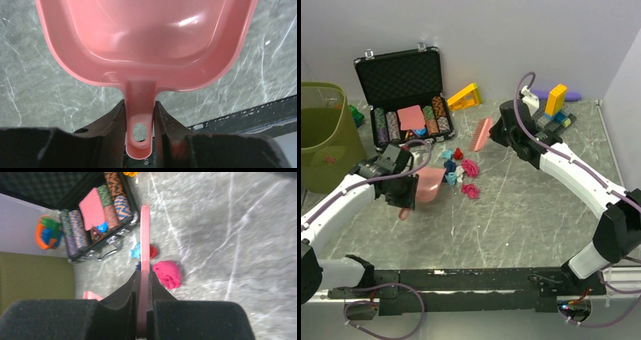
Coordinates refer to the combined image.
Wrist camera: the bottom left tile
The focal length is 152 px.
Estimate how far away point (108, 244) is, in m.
0.473
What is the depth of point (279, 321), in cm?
26.3
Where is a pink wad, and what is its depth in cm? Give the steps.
Location: (167, 273)
Endpoints: (161, 261), (177, 287)
Size in pixels = √((177 − 161)² + (287 − 261)²) = 31 px
True size ≈ 6.9 cm
Distance from the camera = focal length × true size / size in pixels = 152 × 6.9 / 31 = 33.8 cm
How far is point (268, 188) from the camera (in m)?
0.278
